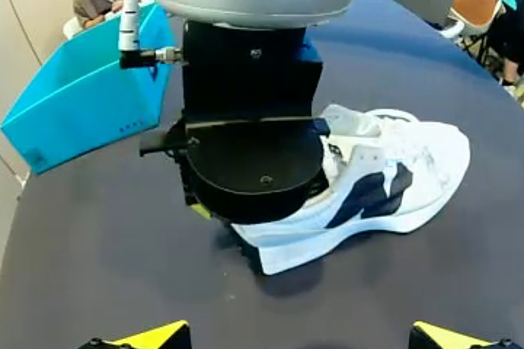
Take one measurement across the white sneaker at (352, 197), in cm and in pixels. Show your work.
Actual size ≈ 19.2 cm
Edges: (298, 265), (415, 119)
Apparent size = √((415 − 298)² + (265 − 119)²) = 187 px
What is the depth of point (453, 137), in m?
0.31
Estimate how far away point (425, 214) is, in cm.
30.6
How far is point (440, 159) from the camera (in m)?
0.28
